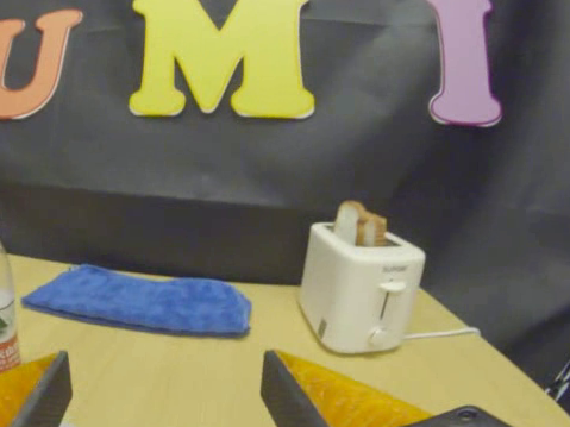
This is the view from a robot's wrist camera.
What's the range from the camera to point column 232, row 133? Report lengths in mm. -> 676 millimetres
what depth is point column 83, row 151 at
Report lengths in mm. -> 678 millimetres
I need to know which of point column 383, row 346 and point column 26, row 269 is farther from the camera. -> point column 26, row 269
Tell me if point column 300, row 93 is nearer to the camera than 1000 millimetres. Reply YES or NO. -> YES
